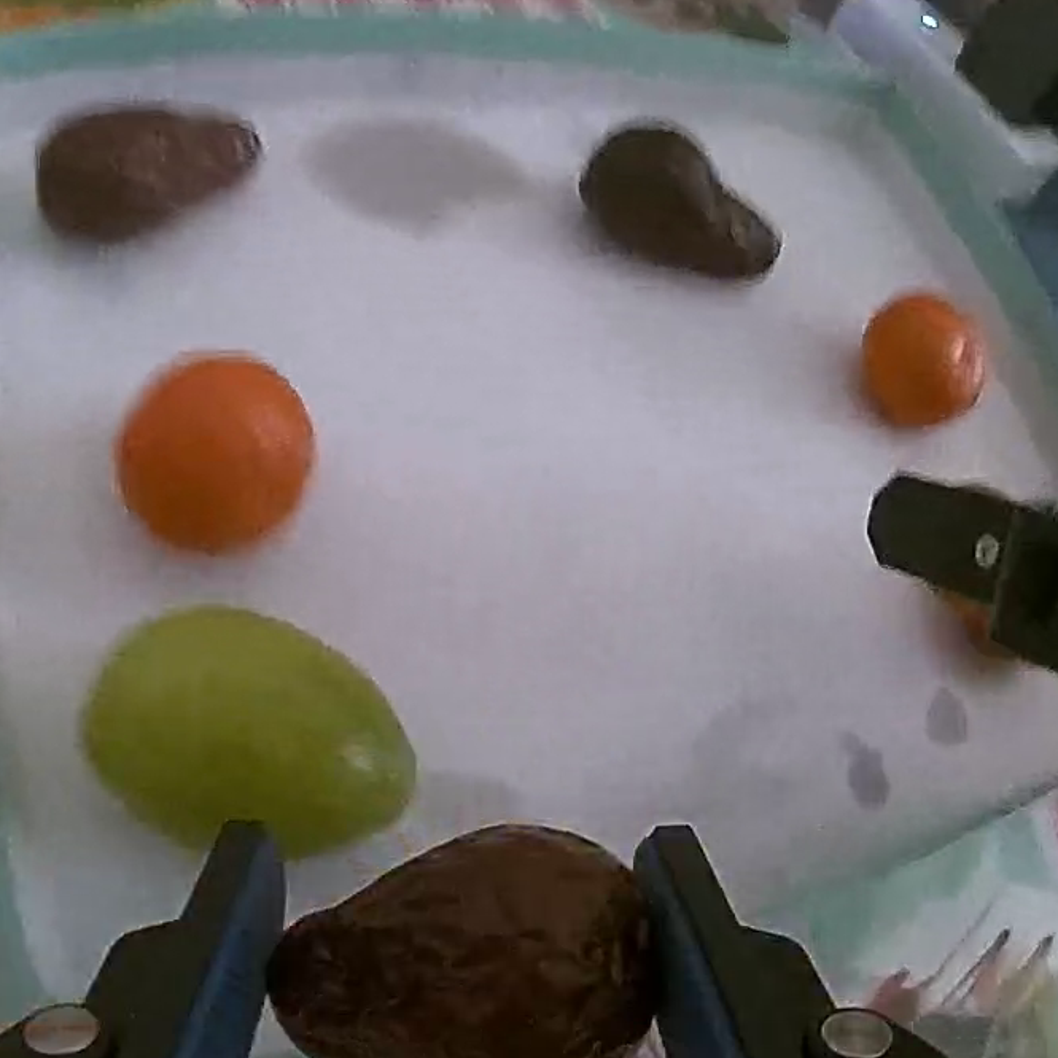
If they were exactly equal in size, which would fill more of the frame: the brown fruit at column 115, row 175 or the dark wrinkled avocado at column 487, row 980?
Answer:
The dark wrinkled avocado
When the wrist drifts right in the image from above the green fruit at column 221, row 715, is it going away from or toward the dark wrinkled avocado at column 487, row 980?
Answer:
Toward
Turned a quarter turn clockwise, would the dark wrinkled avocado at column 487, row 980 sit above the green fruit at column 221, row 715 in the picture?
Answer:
No
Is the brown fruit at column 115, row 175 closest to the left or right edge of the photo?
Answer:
Left
